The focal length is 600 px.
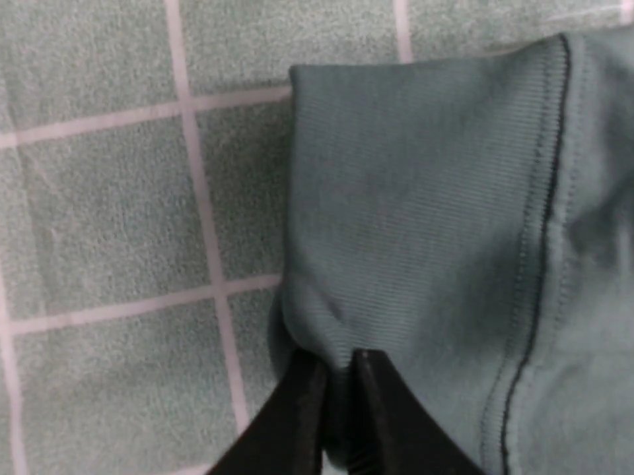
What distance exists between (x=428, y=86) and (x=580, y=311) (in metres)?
0.057

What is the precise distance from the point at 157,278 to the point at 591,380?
98mm

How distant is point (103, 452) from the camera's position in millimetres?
127

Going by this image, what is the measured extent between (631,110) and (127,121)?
10.6 centimetres

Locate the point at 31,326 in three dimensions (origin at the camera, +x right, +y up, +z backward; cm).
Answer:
(-6.0, -1.9, -12.7)

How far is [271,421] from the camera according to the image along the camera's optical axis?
0.087 m

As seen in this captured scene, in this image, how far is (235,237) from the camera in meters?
0.126

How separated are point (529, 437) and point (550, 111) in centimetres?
7.1

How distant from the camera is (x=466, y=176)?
12.3 cm

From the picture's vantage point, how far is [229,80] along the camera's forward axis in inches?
4.89

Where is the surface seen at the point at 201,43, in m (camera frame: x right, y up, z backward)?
(-0.024, 0.040, -0.124)

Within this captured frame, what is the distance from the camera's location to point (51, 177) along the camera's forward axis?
0.126m

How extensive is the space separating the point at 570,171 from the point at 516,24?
0.033 m

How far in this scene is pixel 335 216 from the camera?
12.1 centimetres

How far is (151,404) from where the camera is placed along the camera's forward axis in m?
0.127

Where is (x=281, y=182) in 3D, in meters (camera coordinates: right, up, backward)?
(-0.007, 0.012, -0.126)

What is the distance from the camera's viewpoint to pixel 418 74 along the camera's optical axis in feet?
0.406

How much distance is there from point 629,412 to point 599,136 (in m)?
0.063
